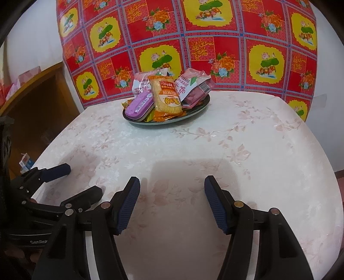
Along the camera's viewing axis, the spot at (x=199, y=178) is 13 centimetres out.
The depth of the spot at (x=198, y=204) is 11 centimetres.
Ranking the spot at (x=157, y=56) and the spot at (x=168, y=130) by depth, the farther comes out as the spot at (x=157, y=56).
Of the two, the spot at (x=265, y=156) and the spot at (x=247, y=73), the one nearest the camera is the spot at (x=265, y=156).
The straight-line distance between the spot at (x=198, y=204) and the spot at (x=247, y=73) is 34 centimetres.
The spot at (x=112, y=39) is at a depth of 26 centimetres.
